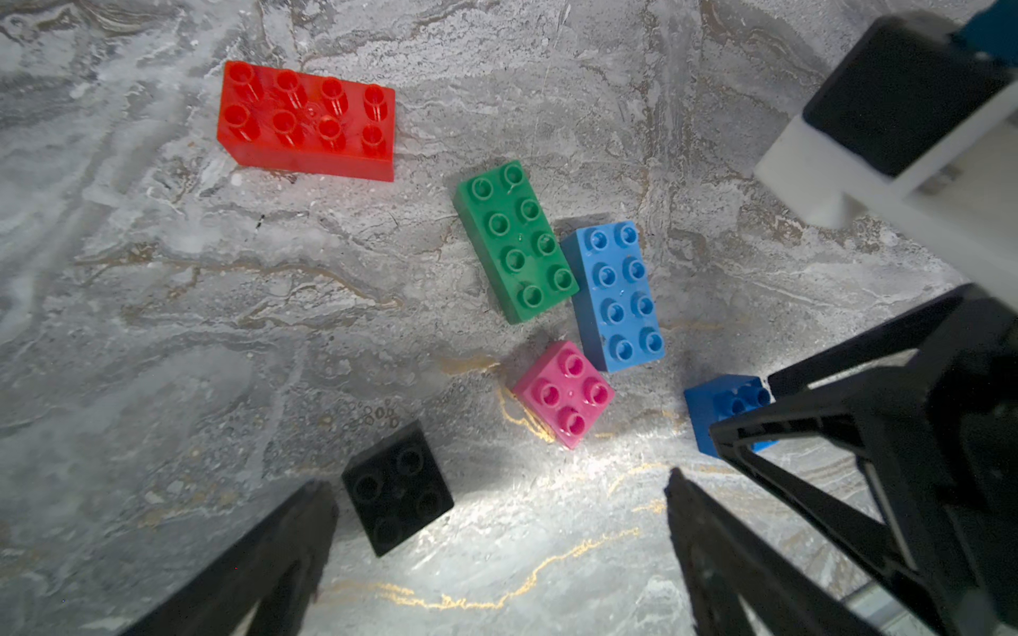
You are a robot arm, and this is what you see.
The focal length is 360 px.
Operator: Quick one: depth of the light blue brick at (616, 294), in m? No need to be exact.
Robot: about 0.17 m
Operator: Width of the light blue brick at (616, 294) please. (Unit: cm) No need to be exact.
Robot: about 4 cm
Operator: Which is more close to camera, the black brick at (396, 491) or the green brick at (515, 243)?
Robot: the black brick
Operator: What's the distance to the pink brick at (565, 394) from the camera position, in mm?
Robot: about 153 mm
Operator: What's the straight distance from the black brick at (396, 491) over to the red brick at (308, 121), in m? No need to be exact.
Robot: about 0.14 m
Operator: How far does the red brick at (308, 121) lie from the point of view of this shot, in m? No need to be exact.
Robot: about 0.14 m
